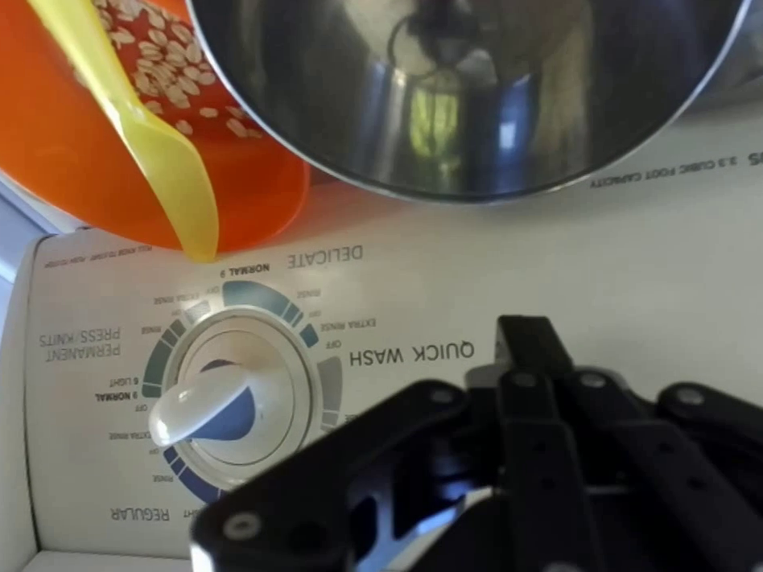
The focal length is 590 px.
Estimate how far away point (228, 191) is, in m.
0.242
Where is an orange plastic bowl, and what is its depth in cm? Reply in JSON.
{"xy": [16, 145], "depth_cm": 21.2}
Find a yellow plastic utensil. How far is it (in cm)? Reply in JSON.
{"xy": [168, 172], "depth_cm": 19.8}
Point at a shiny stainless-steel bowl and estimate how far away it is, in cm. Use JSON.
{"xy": [474, 121], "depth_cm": 16.7}
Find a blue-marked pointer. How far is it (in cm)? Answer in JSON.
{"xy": [233, 402], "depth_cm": 21.0}
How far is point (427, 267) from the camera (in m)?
0.211
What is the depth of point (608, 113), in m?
0.154
